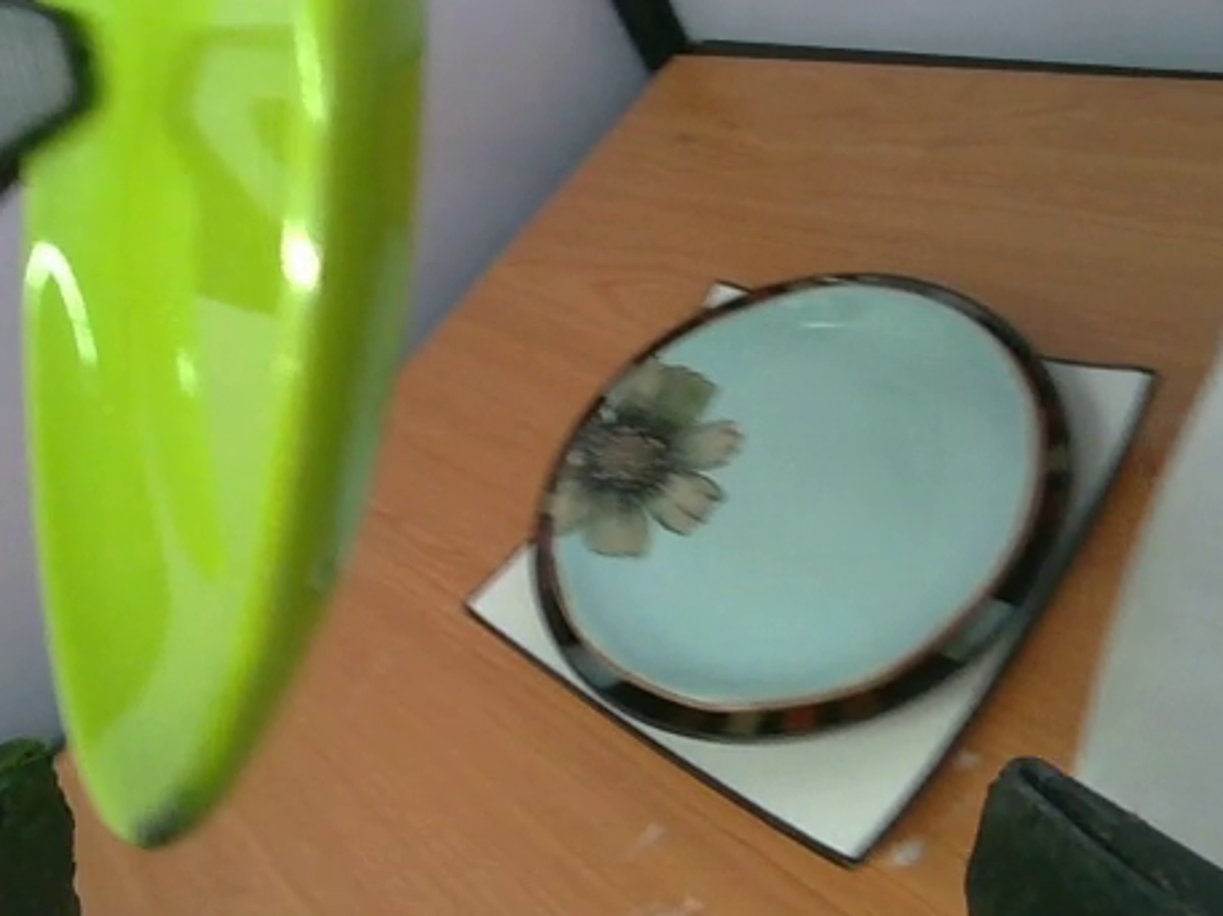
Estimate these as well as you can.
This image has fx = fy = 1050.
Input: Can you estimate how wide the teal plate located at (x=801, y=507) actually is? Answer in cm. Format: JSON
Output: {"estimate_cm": 21.3}
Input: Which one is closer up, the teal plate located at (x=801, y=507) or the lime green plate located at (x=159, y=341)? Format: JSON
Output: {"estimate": "lime green plate"}
